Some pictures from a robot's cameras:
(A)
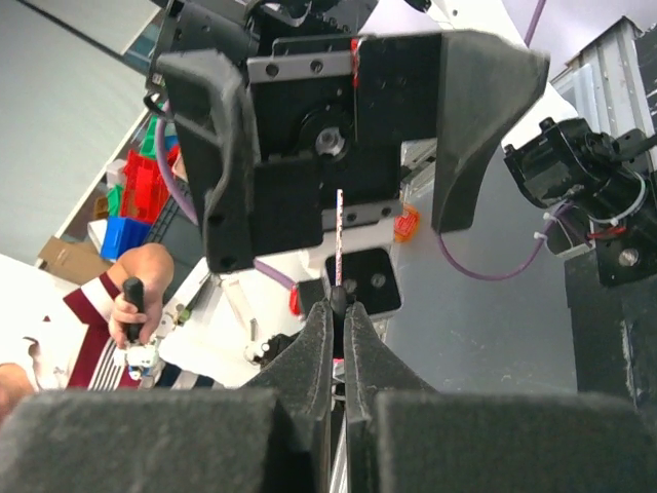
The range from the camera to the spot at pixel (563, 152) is 0.41 m.
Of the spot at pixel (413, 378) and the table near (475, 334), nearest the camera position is the spot at pixel (413, 378).
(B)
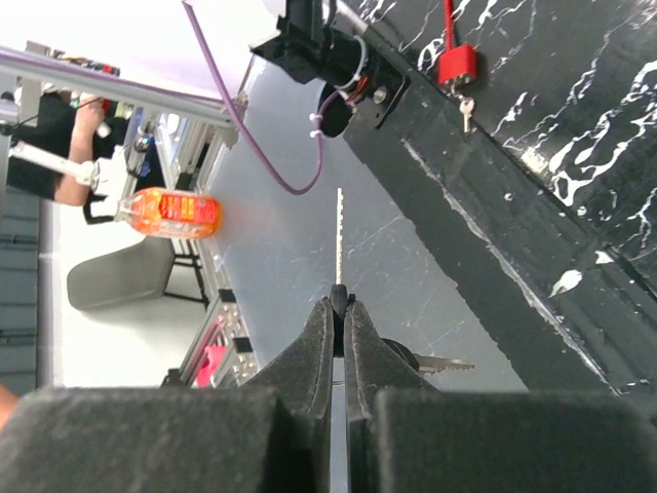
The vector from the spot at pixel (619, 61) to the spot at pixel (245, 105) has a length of 0.66 m.
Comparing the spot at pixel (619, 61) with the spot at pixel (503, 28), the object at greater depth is the spot at pixel (503, 28).
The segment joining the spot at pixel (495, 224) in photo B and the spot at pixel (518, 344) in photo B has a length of 0.11 m.
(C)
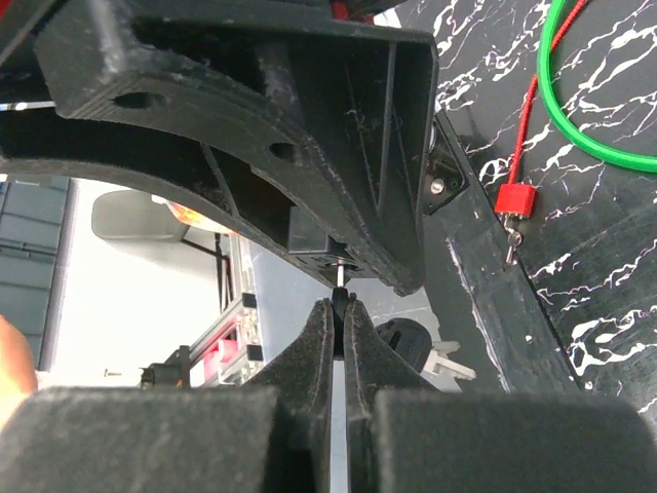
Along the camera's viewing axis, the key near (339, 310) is 0.13 m out.
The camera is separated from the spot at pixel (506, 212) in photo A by 0.67 m.
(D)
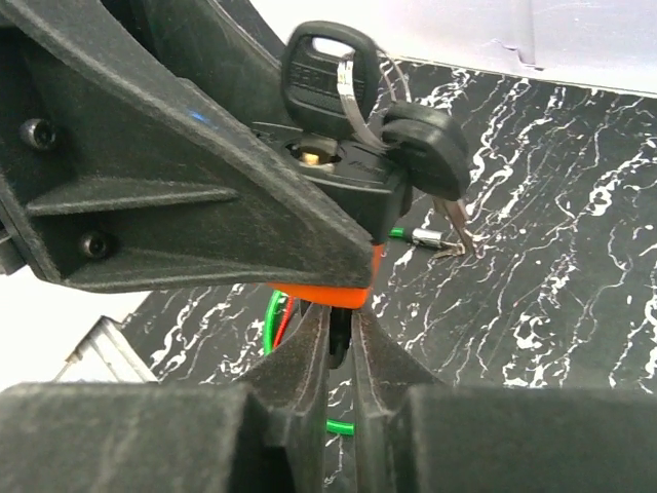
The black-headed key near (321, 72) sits 0.09 m from the camera.
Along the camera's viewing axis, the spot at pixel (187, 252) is 0.12 m out.
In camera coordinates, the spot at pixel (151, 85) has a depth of 0.09 m.
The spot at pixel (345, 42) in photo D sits 0.09 m from the camera.
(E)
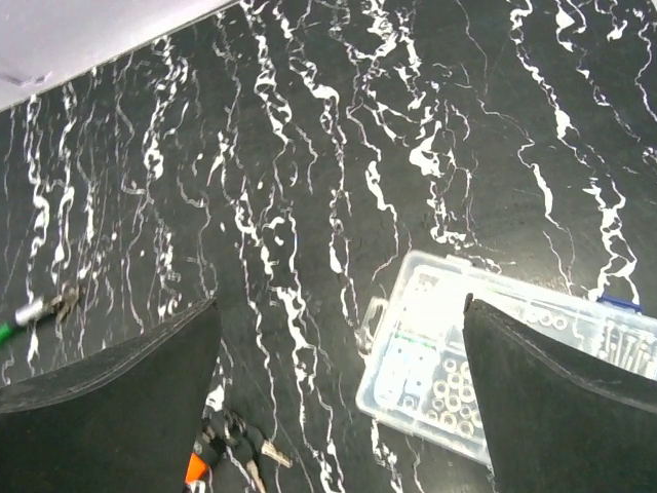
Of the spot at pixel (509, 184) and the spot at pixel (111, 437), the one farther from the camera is the spot at pixel (509, 184).
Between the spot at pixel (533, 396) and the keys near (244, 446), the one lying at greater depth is the keys near (244, 446).
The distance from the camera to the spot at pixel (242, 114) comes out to 0.51 m.
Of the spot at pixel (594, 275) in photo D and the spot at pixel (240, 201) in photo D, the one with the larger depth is the spot at pixel (594, 275) in photo D.
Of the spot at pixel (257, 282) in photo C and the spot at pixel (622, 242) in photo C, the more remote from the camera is the spot at pixel (257, 282) in photo C.
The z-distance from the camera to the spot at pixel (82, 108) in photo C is 0.07 m.
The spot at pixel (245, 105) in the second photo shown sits 0.84 m from the camera.
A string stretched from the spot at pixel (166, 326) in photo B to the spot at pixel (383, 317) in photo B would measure 2.24 m.
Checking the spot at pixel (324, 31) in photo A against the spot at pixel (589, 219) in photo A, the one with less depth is the spot at pixel (324, 31) in photo A.
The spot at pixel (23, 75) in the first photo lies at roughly 2.46 m from the camera.
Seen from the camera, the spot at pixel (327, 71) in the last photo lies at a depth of 0.49 m.
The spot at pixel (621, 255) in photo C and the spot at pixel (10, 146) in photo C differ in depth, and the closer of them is the spot at pixel (10, 146) in photo C.
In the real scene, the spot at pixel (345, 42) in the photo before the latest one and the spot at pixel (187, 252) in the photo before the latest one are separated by 0.06 m, point to point.
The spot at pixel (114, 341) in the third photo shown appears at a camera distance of 2.13 m.
